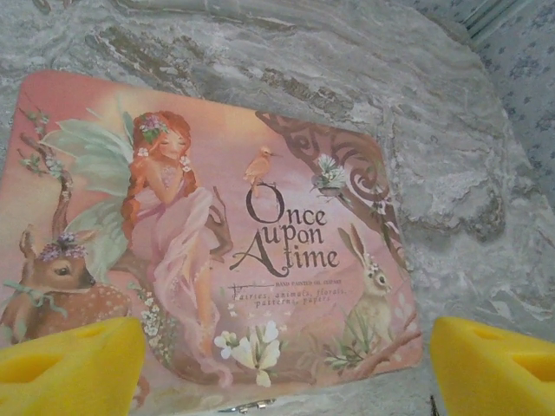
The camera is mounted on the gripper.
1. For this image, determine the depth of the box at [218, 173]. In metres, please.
0.206
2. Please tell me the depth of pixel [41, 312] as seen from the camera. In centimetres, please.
14.4
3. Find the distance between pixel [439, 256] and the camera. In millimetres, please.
393
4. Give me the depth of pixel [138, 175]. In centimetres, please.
18.4
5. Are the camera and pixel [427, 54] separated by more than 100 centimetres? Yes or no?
no
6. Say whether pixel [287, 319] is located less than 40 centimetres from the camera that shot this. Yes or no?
yes
